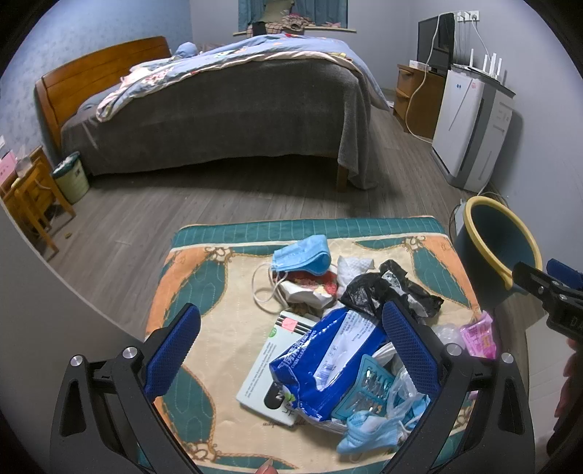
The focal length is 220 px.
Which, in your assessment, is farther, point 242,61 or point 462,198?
point 462,198

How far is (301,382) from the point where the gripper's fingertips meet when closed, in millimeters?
102

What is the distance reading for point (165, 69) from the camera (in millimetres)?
658

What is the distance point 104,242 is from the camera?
27.27 inches

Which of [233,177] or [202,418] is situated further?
[233,177]

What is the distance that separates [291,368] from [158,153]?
1046 mm

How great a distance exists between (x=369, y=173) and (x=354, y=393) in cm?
93.5

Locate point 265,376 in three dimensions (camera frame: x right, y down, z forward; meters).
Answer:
(-0.030, 0.152, 0.219)

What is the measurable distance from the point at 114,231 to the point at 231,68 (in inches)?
31.01

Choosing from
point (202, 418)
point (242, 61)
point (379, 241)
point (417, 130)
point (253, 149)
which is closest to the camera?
point (202, 418)

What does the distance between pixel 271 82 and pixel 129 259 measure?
2.522ft

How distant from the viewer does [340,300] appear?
0.247 meters

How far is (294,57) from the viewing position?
53.4 centimetres

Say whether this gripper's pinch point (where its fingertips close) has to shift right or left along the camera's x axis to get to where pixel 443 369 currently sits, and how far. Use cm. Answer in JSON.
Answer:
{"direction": "right", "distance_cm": 5.2}

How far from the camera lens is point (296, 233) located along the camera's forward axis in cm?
36.9

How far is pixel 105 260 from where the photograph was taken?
63.1 centimetres

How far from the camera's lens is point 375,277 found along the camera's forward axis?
245 mm

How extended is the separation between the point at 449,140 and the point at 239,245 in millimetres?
1171

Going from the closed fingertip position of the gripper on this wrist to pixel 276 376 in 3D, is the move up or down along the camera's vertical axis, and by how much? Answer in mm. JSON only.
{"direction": "down", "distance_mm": 85}

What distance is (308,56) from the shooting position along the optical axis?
20.67 inches

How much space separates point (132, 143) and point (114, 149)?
177mm

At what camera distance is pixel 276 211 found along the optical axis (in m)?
0.771

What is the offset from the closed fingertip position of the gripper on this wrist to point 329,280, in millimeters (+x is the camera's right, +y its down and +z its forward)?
(51, 18, 167)

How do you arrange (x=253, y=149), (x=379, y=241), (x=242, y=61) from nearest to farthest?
(x=379, y=241) → (x=242, y=61) → (x=253, y=149)

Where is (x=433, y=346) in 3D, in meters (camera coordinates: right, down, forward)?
(0.052, 0.039, 0.064)

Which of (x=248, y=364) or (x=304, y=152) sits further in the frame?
(x=304, y=152)

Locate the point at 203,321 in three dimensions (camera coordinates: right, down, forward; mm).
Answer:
(-123, 111, 281)
